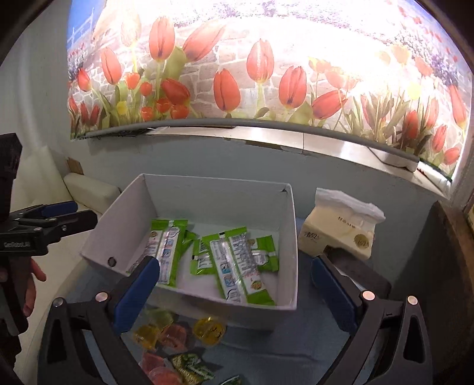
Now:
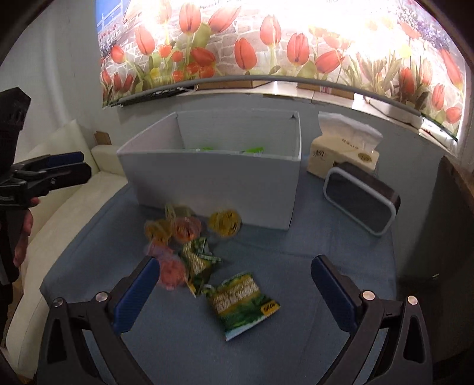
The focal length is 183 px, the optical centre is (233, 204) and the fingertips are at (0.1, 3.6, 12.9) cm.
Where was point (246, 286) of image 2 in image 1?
out of view
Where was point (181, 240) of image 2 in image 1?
[169, 348]
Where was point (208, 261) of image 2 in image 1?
[200, 376]
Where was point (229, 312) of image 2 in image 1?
out of view
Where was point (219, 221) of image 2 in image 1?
[204, 335]
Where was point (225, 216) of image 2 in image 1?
[209, 331]
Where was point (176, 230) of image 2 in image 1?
[161, 340]
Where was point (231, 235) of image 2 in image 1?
[217, 341]
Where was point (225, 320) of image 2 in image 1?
out of view
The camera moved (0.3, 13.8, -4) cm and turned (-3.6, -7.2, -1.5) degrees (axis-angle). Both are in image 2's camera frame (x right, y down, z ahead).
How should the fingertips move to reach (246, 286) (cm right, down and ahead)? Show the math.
Same point in image 1: out of view, so can't triangulate
Depth by eye: about 19.0 cm
Right of the camera: about 1.4 cm
Down from the camera: about 9.1 cm
From the fingertips = (right, down, depth) - fingertips = (1.4, 9.1, 19.0) - (0.1, 3.6, 12.9) = (1.3, 5.5, 6.1) cm
Between the fingers? no
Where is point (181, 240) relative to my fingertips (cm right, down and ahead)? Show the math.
Same point in image 1: (169, 348)
Lens distortion: too large to triangulate
Depth by eye: about 25.2 cm
Right of the camera: about -7.5 cm
Down from the camera: about 5.1 cm
From the fingertips = (right, down, depth) - fingertips = (-7.5, 5.1, 25.2) - (0.1, 3.6, 12.9) = (-7.6, 1.5, 12.3) cm
Between the fingers? no
